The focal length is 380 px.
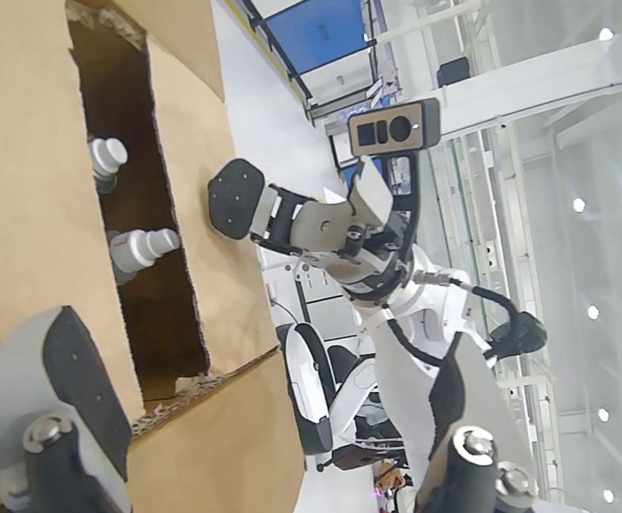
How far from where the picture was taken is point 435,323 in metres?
0.373

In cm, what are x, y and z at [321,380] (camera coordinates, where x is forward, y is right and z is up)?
(218.0, 7.1, -73.3)

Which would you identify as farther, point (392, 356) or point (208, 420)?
point (392, 356)

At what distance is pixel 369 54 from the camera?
5.541m

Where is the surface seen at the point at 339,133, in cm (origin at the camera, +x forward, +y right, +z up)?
(762.6, 50.6, 227.7)

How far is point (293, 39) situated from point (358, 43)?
90.8 centimetres

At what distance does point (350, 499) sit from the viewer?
3314 millimetres

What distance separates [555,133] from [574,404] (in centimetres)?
521.9

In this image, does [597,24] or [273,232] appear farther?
[597,24]

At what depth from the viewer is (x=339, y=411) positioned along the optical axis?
194.5 centimetres

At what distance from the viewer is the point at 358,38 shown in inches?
190.61

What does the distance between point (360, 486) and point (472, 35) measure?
761.2cm

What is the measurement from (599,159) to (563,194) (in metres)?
0.862

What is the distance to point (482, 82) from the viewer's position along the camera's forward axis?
23.307 ft

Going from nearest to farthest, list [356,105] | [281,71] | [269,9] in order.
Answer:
[269,9] → [281,71] → [356,105]

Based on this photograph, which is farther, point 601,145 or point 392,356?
point 601,145

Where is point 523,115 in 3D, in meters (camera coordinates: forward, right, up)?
(7.230, 3.643, 2.418)

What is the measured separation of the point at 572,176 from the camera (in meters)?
7.695

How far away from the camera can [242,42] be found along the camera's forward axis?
360.9cm

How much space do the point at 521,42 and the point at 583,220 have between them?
11.100ft

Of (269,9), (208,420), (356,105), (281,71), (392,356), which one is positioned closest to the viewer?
(208,420)

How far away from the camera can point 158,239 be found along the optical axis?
237mm

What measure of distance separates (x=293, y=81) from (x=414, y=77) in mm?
2978
